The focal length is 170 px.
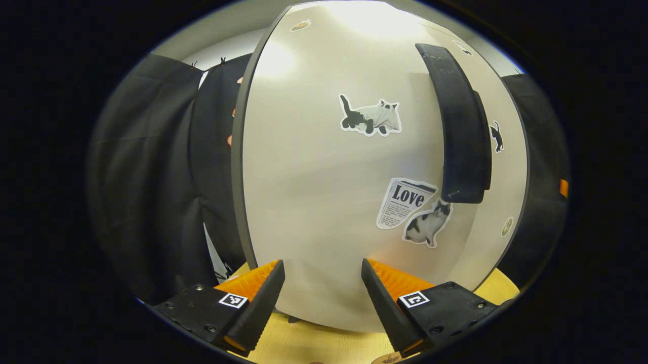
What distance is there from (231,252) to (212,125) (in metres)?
0.830

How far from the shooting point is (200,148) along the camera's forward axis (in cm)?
65.5

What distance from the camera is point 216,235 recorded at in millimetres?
730

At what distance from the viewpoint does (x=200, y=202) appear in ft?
2.221

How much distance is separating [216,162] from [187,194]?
25.5 centimetres

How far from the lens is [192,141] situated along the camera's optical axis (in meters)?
0.627

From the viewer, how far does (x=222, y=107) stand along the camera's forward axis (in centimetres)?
65.9

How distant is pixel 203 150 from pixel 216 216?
1.333 ft

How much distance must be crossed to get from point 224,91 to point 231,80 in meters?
0.090

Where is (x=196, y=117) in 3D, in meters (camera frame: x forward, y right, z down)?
(0.620, -0.714, -0.428)

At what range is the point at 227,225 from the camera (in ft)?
2.497

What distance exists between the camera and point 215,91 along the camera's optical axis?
641 mm

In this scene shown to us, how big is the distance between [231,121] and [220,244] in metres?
0.773

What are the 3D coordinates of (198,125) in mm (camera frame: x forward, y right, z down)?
(632, -687, -371)

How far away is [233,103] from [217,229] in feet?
2.558

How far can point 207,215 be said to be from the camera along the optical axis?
703mm

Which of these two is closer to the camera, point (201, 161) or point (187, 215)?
point (187, 215)

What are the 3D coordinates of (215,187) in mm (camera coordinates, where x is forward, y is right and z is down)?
(719, -566, 16)

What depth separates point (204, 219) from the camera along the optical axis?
2.265 feet
